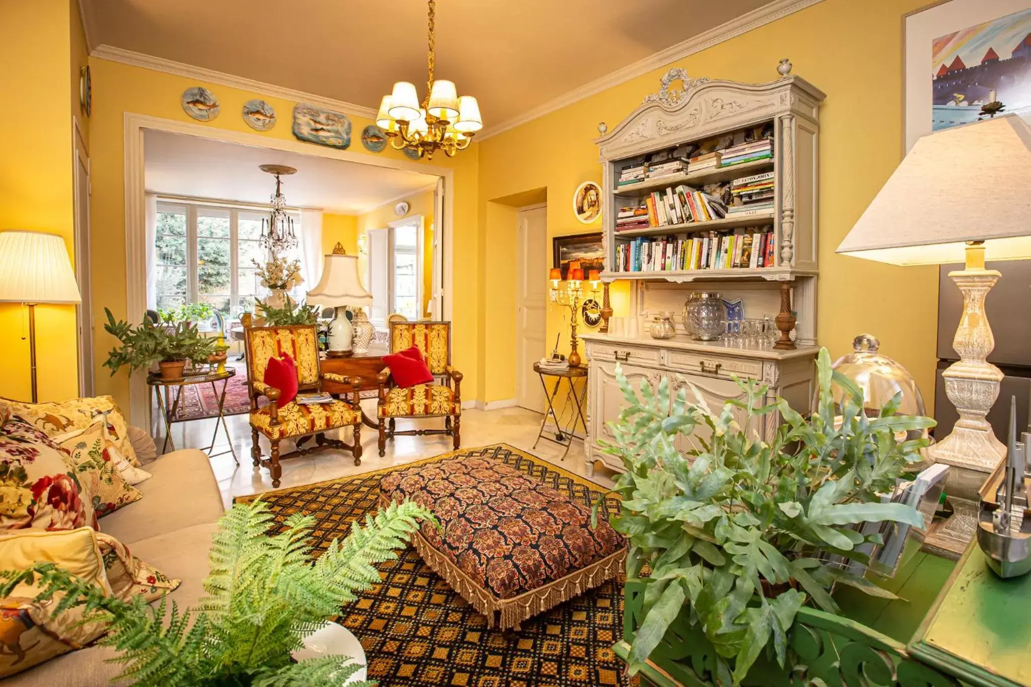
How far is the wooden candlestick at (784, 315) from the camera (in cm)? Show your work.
Opposite edges: (787, 281), (784, 349)
Actual size ~ 37.3 cm
Size in pixels = sqrt((787 - 784)**2 + (349 - 281)**2) = 68 px
Focal length ~ 540 px
Depth = focal length * actual size / size in pixels = 540 * 37.3 / 68 = 296.2 cm
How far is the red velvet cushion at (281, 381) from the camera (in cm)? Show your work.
Opposite edges: (283, 352), (282, 406)
Actual size ~ 38.1 cm
Size in pixels = sqrt((283 - 282)**2 + (406 - 352)**2) = 54 px
Depth = focal length * actual size / size in pixels = 540 * 38.1 / 54 = 381.0 cm
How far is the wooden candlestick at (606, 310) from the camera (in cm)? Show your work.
Opposite edges: (608, 282), (605, 333)
Actual size ~ 37.9 cm
Size in pixels = sqrt((608 - 605)**2 + (333 - 282)**2) = 51 px
Depth = focal length * actual size / size in pixels = 540 * 37.9 / 51 = 401.3 cm
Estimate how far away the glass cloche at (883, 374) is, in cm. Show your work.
Opposite edges: (859, 334), (919, 415)
Actual size ~ 25.1 cm
Size in pixels = sqrt((919 - 859)**2 + (415 - 334)**2) = 101 px
Depth = focal length * actual size / size in pixels = 540 * 25.1 / 101 = 134.2 cm
